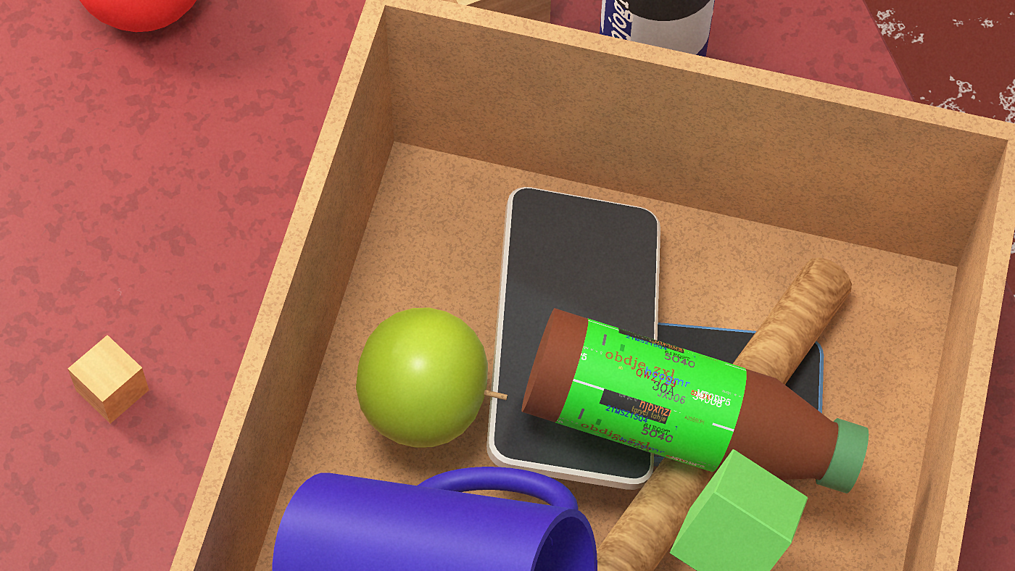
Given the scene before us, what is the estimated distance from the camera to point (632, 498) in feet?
3.336

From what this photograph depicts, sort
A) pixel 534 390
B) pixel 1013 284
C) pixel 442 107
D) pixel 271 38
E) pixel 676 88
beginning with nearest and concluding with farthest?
1. pixel 534 390
2. pixel 676 88
3. pixel 442 107
4. pixel 271 38
5. pixel 1013 284

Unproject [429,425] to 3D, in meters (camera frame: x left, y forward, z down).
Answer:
(0.034, 0.965, 0.061)

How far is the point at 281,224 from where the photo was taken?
1085 millimetres

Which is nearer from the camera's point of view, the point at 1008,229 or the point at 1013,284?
the point at 1008,229

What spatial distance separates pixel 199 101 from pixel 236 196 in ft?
0.194

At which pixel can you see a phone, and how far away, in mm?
(581, 279), 1032 mm

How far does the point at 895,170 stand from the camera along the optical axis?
1.015 metres

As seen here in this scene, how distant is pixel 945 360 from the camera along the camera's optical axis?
1.029 meters

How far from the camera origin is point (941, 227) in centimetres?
104.7

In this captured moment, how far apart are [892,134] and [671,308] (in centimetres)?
14.2

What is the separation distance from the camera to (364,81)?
99.3 cm

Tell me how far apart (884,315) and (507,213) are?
18.7cm

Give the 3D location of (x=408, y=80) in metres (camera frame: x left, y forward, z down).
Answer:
(0.047, 1.051, -0.097)

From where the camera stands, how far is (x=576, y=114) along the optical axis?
1.040m

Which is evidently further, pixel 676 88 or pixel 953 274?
pixel 953 274

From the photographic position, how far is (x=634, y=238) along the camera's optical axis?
1.052 m

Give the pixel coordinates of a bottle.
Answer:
(684, 404)

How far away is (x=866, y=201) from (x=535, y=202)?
0.155m
